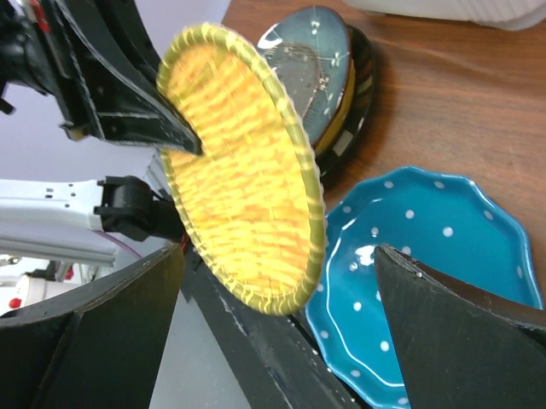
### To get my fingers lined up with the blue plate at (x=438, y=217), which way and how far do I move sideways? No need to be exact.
Maybe 5 inches to the right.

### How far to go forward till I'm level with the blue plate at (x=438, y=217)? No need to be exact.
3 inches along the approach axis.

